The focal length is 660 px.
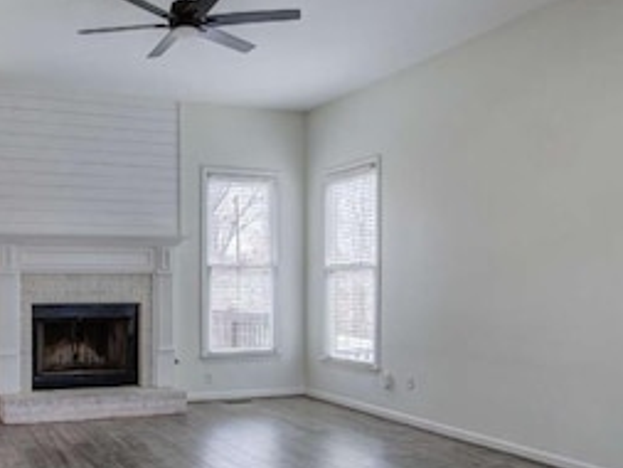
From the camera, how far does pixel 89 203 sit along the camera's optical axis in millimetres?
5909

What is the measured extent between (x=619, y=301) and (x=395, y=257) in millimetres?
1947

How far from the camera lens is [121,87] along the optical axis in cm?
594

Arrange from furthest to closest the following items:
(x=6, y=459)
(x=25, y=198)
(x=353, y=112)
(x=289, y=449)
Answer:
(x=353, y=112), (x=25, y=198), (x=289, y=449), (x=6, y=459)

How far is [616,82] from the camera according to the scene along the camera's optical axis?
14.9ft

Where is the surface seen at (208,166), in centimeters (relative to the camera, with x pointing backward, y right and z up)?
(-662, -108, 67)

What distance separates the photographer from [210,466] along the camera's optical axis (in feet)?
13.5

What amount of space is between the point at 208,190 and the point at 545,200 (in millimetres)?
3089

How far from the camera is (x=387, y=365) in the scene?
6009mm

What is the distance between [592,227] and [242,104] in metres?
3.52

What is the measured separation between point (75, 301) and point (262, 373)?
211cm

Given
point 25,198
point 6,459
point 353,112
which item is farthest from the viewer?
point 353,112

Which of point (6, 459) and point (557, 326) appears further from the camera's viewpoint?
point (557, 326)

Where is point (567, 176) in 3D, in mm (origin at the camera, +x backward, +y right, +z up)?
(-4766, 1542, 339)

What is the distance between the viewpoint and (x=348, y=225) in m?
6.63

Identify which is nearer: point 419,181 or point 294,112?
point 419,181

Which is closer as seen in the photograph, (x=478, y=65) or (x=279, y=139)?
(x=478, y=65)

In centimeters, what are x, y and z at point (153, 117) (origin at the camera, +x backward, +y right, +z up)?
(-633, -156, 113)

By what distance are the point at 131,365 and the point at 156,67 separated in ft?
9.12

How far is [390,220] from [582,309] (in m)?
1.90

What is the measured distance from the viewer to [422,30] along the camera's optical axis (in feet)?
17.1

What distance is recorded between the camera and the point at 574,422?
4578 mm

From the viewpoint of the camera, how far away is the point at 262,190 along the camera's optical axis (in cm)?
698
